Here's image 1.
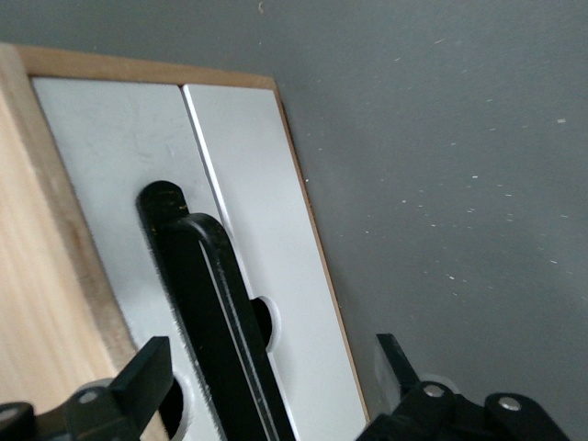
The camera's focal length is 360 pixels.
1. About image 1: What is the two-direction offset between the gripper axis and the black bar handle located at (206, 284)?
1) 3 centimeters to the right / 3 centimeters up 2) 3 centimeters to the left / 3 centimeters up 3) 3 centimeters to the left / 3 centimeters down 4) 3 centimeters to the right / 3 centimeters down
2) 3 centimeters to the left / 3 centimeters up
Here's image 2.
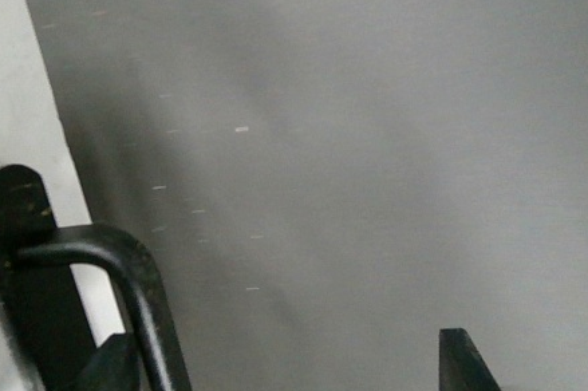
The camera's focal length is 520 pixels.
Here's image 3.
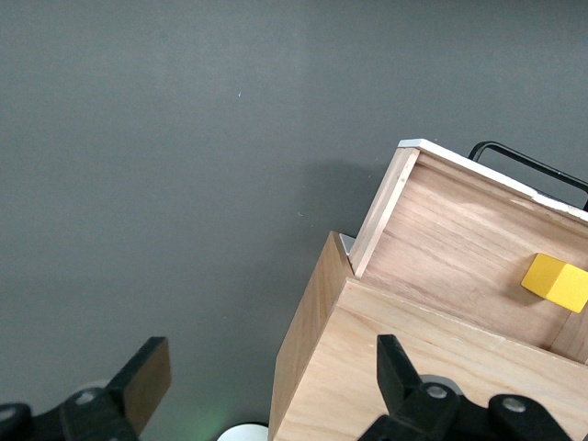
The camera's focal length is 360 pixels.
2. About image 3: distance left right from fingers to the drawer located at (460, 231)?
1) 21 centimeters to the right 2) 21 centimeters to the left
1) 21 centimeters to the right
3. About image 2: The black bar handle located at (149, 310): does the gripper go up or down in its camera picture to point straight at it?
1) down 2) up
2) up
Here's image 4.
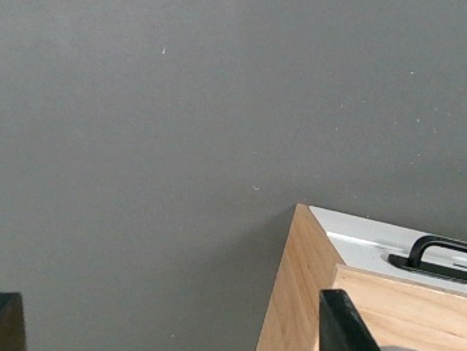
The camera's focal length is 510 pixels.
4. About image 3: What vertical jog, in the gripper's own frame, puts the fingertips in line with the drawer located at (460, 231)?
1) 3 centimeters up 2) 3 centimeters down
1) 3 centimeters up
